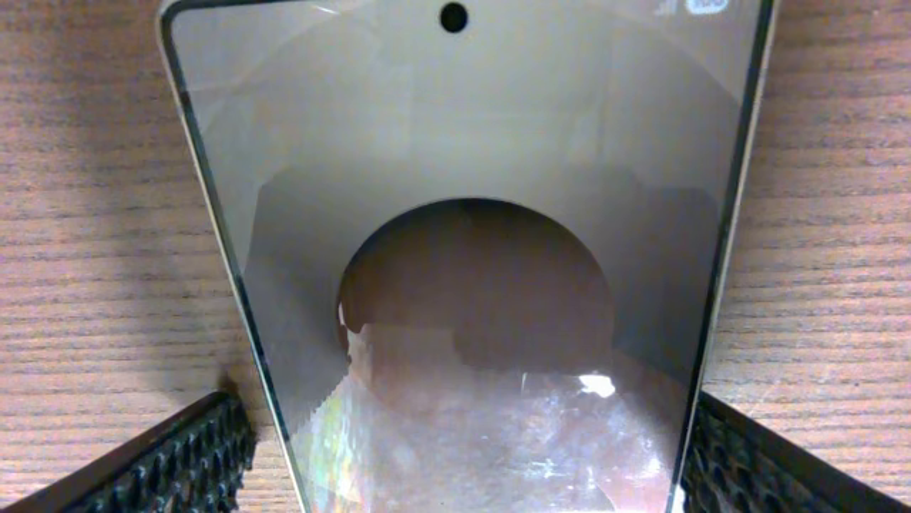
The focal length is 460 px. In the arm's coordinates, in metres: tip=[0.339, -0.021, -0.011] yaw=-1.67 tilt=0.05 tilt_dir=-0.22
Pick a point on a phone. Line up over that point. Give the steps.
Phone: at (470, 171)
Where the gripper would land: (454, 421)
Gap right in the image ≈ 0.002 m
Gap up in the image ≈ 0.053 m
Image right, in the arm's axes = (cos(yaw), sin(yaw)) = (cos(-1.67), sin(-1.67)) = (-0.099, -0.995)
Image up, in the arm's axes = (-sin(yaw), cos(yaw)) = (0.995, -0.099)
Move = gap right · image right + gap up · image up = 0.002 · (-0.099, -0.995) + 0.053 · (0.995, -0.099) = (0.053, -0.007) m
Goal = tip + move = (0.339, -0.021) + (0.053, -0.007) = (0.392, -0.028) m
Distance to move = √(0.053² + (-0.007)²) = 0.053 m
Already lined up (within 0.02 m)? 0.053 ≥ 0.02, so no
